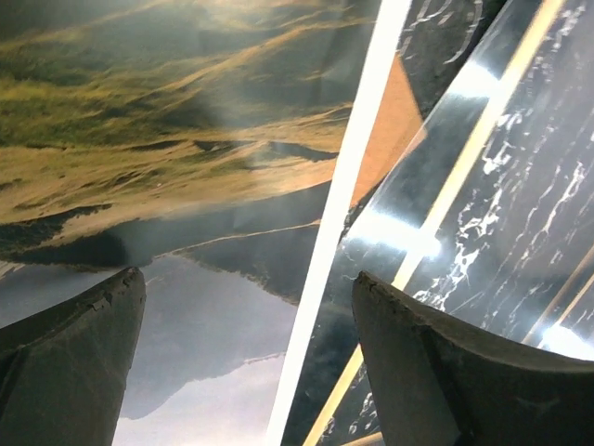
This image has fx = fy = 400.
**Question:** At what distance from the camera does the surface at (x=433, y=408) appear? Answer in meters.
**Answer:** 0.085 meters

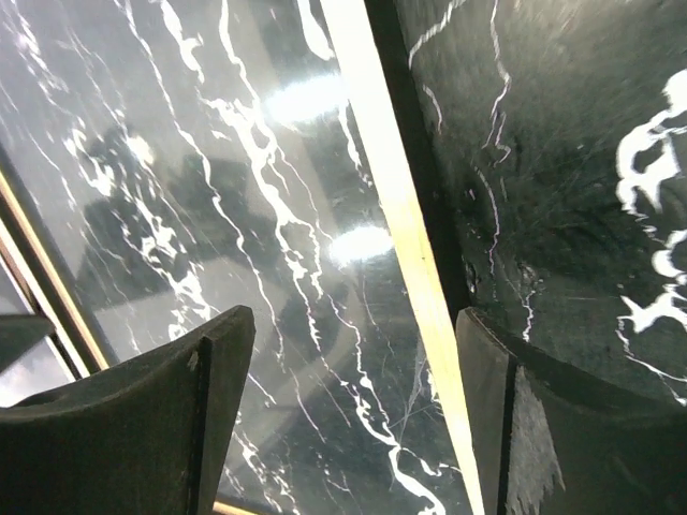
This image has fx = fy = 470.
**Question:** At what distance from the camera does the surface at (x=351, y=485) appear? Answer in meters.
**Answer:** 0.289 meters

